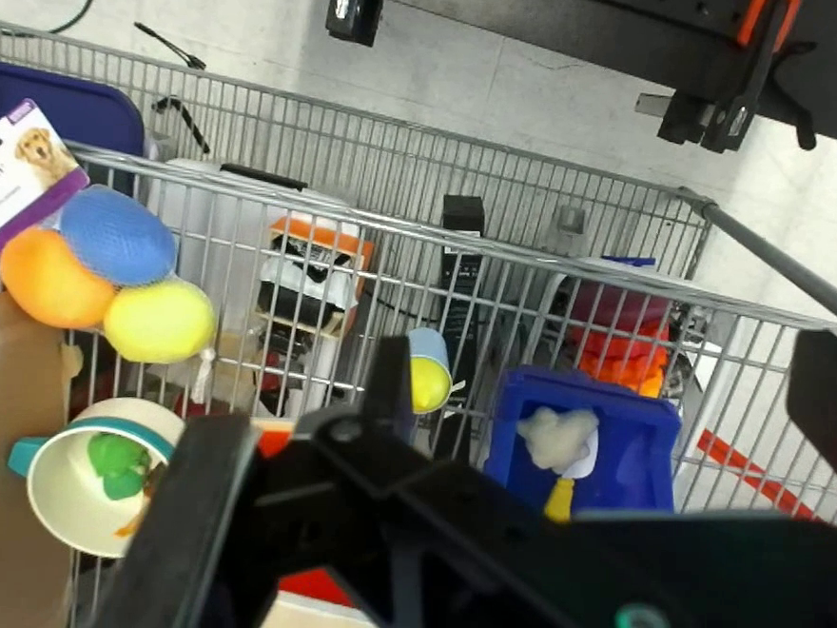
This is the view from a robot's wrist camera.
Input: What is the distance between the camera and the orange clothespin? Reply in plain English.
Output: There isn't an orange clothespin in this view.
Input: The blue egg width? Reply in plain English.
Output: About 5.9cm, judging by the image.
